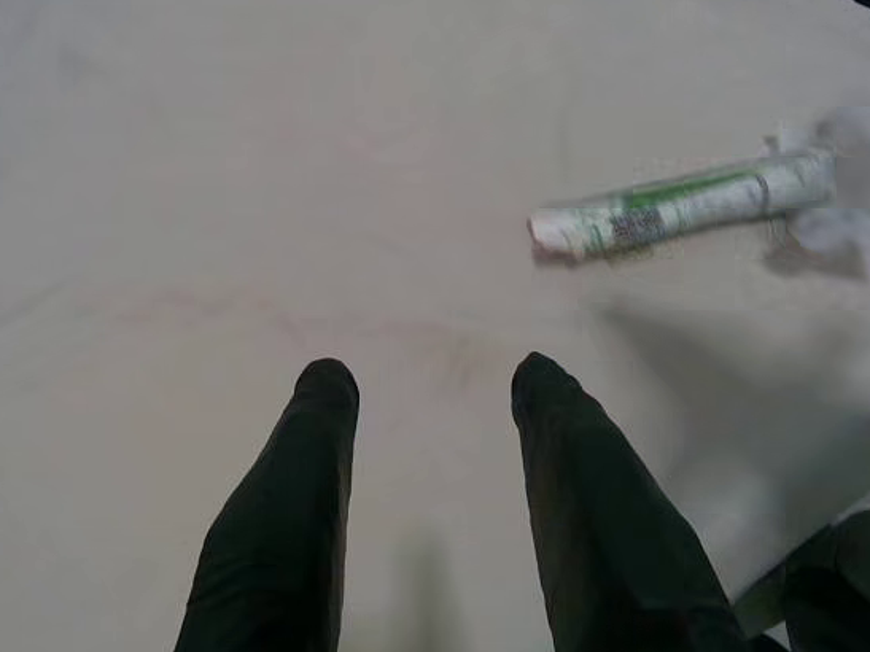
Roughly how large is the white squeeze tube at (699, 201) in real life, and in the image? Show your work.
True size ≈ 15.0 cm
Endpoints: (533, 241), (833, 170)
Size in the image = √((833 - 533)² + (241 - 170)²) = 308 px
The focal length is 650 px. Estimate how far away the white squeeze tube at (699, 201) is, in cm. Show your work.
Depth = focal length · true size / size in the image = 650 · 15.0 / 308 = 31.7 cm
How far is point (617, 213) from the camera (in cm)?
30.8
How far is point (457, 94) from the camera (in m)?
0.386
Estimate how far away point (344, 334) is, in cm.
29.9
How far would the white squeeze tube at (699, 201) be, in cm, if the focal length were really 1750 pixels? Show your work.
Depth = focal length · true size / size in the image = 1750 · 15.0 / 308 = 85.2 cm
